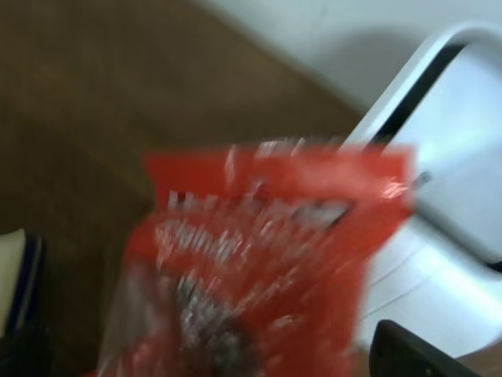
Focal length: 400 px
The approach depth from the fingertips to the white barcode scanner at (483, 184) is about 7.1 cm.
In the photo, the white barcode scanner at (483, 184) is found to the right of the gripper.
